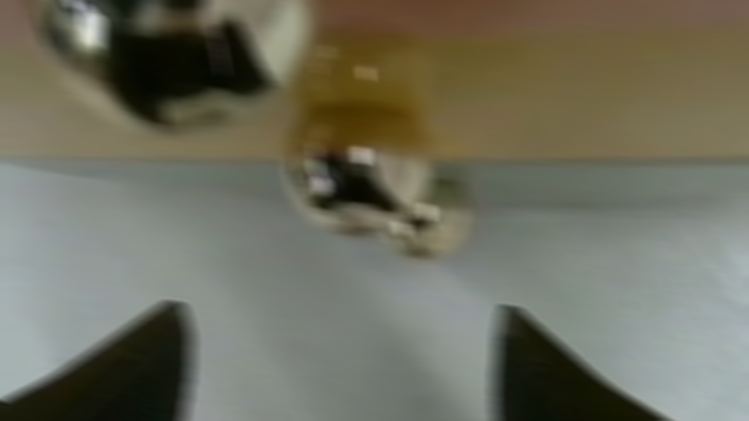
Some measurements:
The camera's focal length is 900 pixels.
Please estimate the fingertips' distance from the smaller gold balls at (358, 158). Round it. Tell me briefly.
roughly 3 cm
